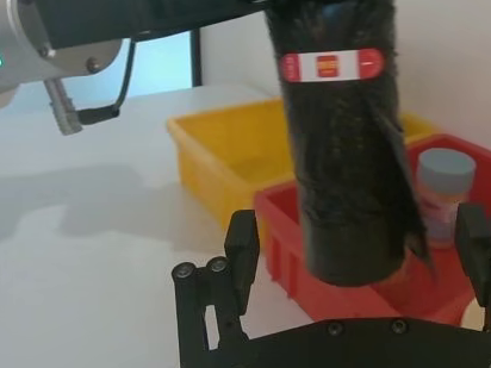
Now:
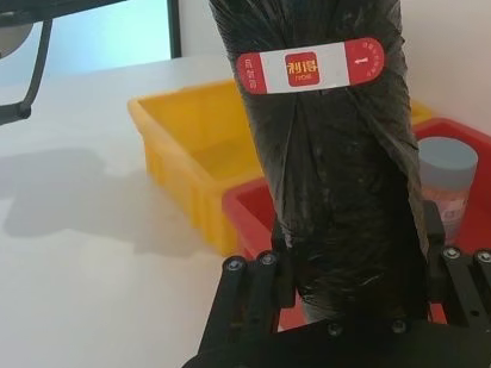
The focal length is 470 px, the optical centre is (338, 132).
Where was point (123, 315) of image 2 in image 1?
[166, 299]
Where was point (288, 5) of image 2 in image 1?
[327, 25]
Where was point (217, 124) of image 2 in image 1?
[242, 142]
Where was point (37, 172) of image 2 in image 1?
[83, 183]
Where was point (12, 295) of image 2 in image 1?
[71, 284]
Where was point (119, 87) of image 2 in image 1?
[150, 112]
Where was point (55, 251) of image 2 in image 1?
[104, 249]
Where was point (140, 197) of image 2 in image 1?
[175, 204]
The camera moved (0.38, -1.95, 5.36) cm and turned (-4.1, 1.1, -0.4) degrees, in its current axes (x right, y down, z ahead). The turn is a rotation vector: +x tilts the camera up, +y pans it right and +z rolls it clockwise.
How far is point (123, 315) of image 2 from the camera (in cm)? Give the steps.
Same point in image 1: (166, 299)
Lens distortion: small
Without the rotation = (166, 299) rotated by (4.1, -1.1, 0.4) degrees = (159, 262)
Disparity in y = 262 - 315 = -53 px
Pixels from centre = 262 - 132 = 130 px
Depth = (focal length · move down - pixels from centre · move ahead) / disparity = (470 · (-1.95) - 130 · 5.36) / (-53) = (-916.5 - 696.8) / (-53) = -1613.3 / (-53) = 30.4 cm
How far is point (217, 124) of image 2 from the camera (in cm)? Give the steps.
Same point in image 1: (242, 142)
Lens distortion: small
Without the rotation = (242, 142) rotated by (4.1, -1.1, 0.4) degrees = (232, 108)
Disparity in y = 108 - 124 = -16 px
Pixels from centre = 108 - 132 = -24 px
Depth = (focal length · move down - pixels from centre · move ahead) / disparity = (470 · (-1.95) - (-24) · 5.36) / (-16) = (-916.5 - (-128.64)) / (-16) = -787.86 / (-16) = 49.2 cm
